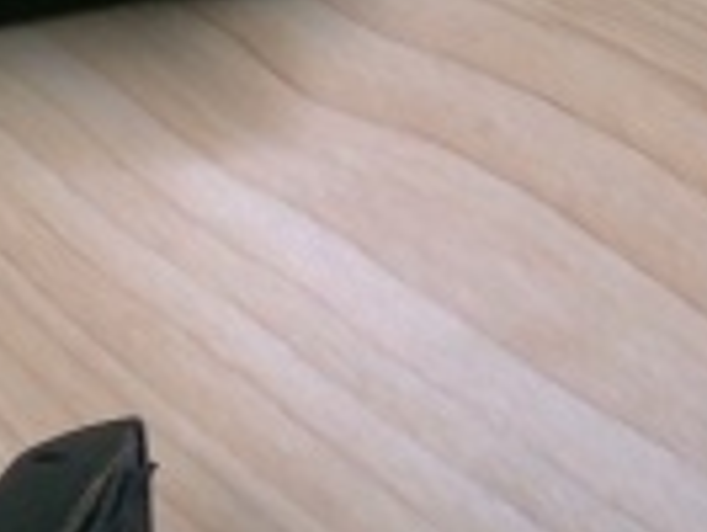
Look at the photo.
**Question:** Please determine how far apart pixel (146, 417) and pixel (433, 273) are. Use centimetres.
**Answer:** It's about 4 centimetres.

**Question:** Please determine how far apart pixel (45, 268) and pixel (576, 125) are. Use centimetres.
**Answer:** It's about 7 centimetres.

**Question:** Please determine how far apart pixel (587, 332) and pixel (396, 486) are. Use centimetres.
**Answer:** It's about 3 centimetres.

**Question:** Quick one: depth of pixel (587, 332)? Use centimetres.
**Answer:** Depth: 13 centimetres.

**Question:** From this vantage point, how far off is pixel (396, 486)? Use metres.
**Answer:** Its depth is about 0.12 metres.

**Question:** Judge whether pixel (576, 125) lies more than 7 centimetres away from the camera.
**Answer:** yes

